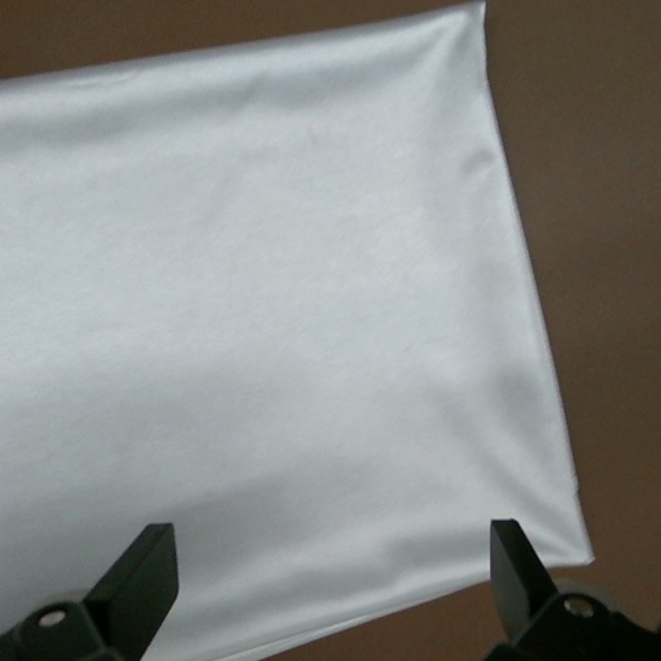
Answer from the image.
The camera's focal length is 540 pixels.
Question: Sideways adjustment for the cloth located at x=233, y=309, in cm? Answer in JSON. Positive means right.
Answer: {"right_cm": -6.7}

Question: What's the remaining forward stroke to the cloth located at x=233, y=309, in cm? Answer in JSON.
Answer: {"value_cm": 15.4}

